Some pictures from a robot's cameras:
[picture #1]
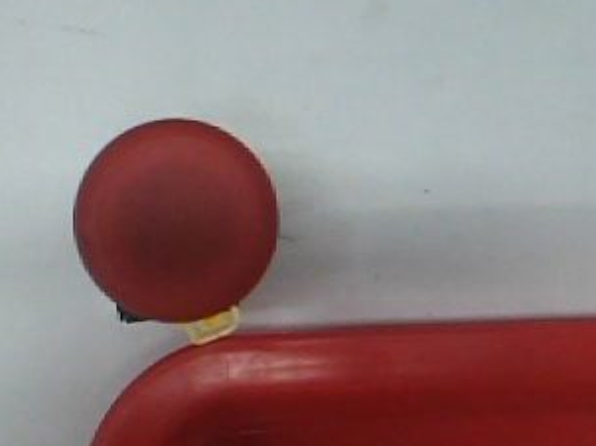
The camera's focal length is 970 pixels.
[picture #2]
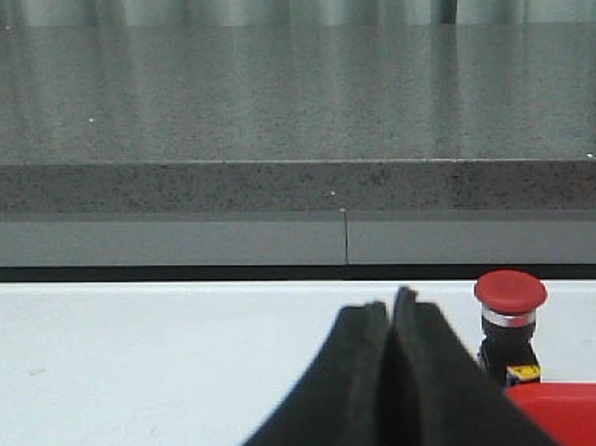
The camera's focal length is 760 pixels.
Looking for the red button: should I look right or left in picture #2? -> right
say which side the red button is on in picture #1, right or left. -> left
